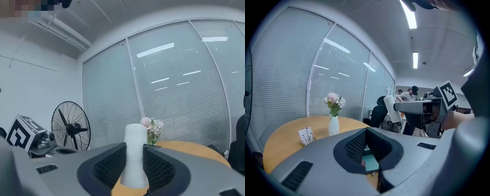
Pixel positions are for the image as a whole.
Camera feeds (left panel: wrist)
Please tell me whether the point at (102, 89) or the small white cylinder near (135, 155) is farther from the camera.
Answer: The point at (102, 89)
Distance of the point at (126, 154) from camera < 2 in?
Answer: No
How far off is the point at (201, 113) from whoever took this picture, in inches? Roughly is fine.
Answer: 27 in
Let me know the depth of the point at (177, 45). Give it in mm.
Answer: 897 mm
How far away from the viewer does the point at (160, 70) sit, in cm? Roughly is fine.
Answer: 98 cm
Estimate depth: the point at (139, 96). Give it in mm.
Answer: 1075 mm
